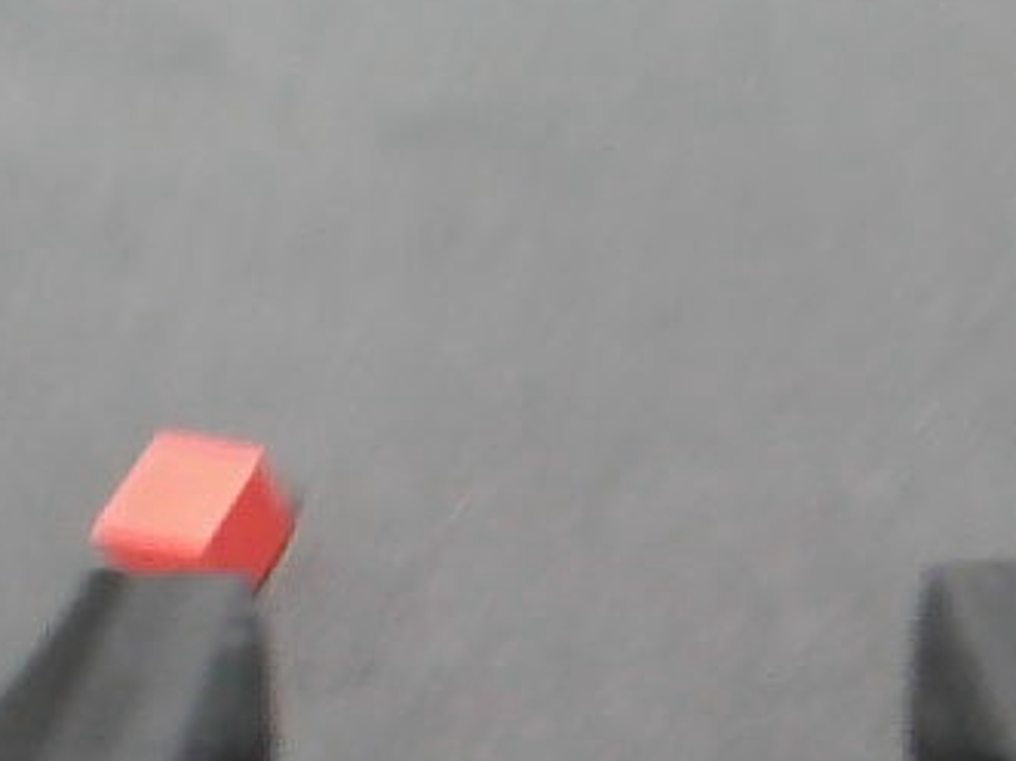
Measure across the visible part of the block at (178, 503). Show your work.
True span ≈ 5.3 cm
Endpoints: (110, 495), (293, 518)
Apparent span = √((293 - 110)² + (518 - 495)²) = 184 px
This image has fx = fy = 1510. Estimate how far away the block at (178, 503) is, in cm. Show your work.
Depth = focal length · true span / apparent span = 1510 · 5.3 / 184 = 43.5 cm
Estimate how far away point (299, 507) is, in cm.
45.9
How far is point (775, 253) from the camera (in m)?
0.519
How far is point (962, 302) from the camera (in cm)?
48.7
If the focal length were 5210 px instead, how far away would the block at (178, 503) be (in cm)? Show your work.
Depth = focal length · true span / apparent span = 5210 · 5.3 / 184 = 150.1 cm
